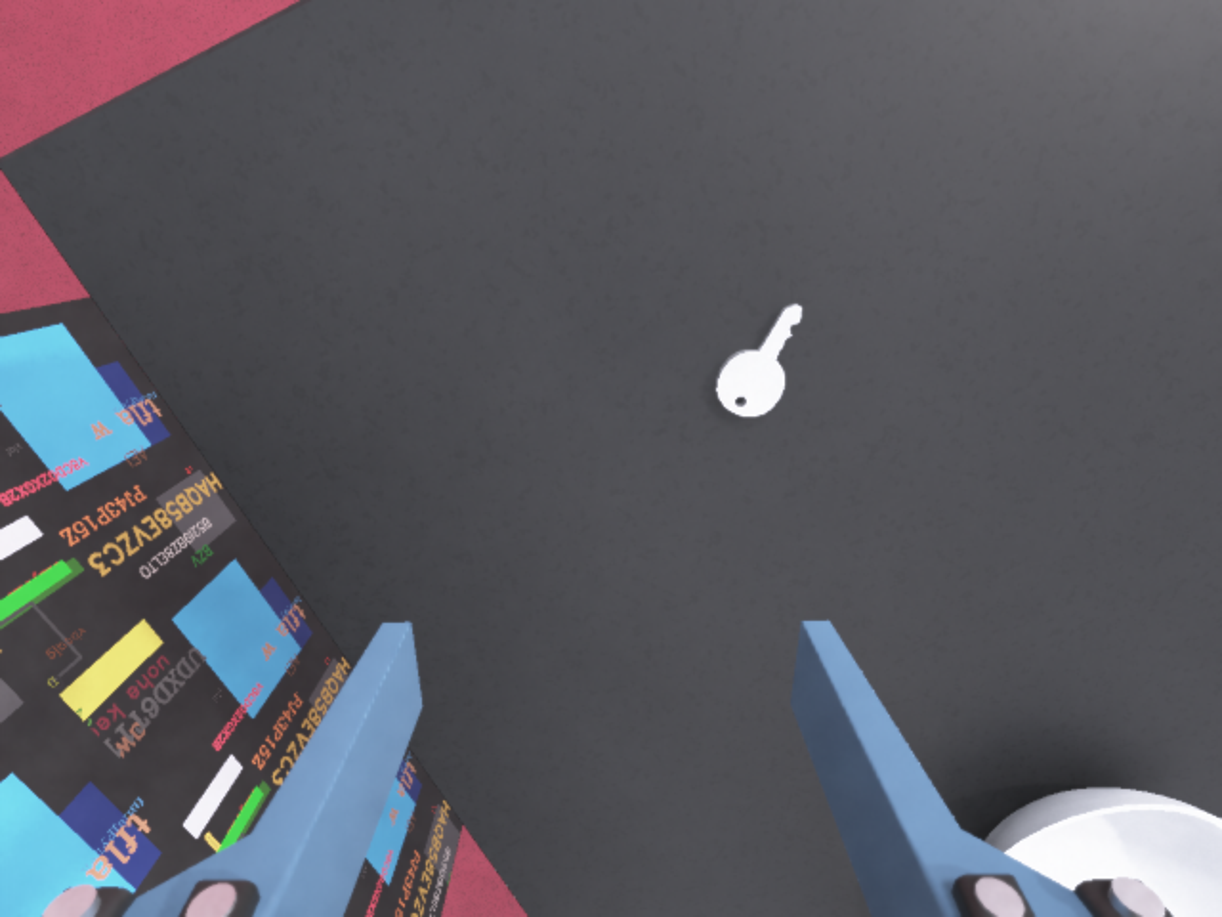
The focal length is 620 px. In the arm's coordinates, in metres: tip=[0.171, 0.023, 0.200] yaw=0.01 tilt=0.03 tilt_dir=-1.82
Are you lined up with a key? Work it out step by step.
Key: at (757, 371)
Going straight down, the gripper lands at: (608, 456)
Gap right in the picture ≈ 0.049 m
Gap up in the picture ≈ 0.032 m
Picture right, in the arm's axes = (cos(yaw), sin(yaw)) = (cos(0.01), sin(0.01)) = (1.000, 0.010)
Picture up, in the arm's axes = (-sin(yaw), cos(yaw)) = (-0.010, 1.000)
Move = gap right × picture right + gap up × picture up = 0.049 × (1.000, 0.010) + 0.032 × (-0.010, 1.000) = (0.049, 0.032) m
Target = tip + move = (0.171, 0.023) + (0.049, 0.032) = (0.220, 0.055) m
Distance to move = √(0.049² + 0.032²) = 0.059 m
Lined up (within 0.02 m)? 0.059 ≥ 0.02, so no
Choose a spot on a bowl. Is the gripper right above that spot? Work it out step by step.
Bowl: at (1121, 843)
Going straight down, the gripper lands at: (608, 456)
Gap right in the picture ≈ 0.242 m
Gap up in the picture ≈ -0.194 m
Picture right, in the arm's axes = (cos(yaw), sin(yaw)) = (cos(0.01), sin(0.01)) = (1.000, 0.010)
Picture up, in the arm's axes = (-sin(yaw), cos(yaw)) = (-0.010, 1.000)
Move = gap right × picture right + gap up × picture up = 0.242 × (1.000, 0.010) + (-0.194) × (-0.010, 1.000) = (0.244, -0.192) m
Target = tip + move = (0.171, 0.023) + (0.244, -0.192) = (0.415, -0.169) m
Distance to move = √(0.244² + (-0.192)²) = 0.310 m
Lined up (within 0.02 m)? 0.310 ≥ 0.02, so no
